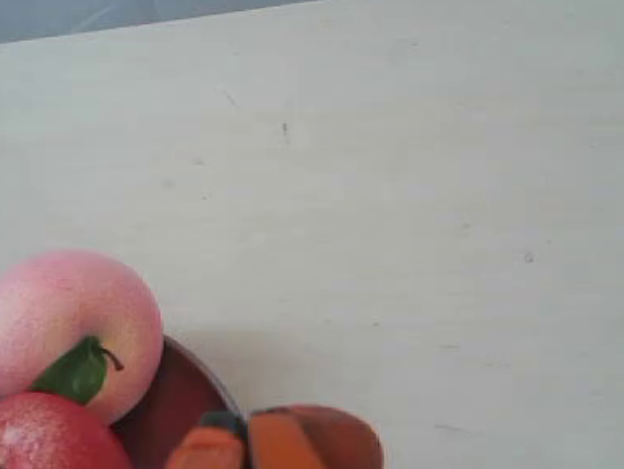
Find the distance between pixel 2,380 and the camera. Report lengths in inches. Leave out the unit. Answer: 11.3
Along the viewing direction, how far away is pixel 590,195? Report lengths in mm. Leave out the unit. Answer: 418
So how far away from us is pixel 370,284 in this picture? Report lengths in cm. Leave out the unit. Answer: 38.9
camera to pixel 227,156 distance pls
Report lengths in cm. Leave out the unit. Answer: 49.9
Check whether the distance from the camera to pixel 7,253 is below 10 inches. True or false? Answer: false
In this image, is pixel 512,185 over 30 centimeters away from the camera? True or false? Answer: true
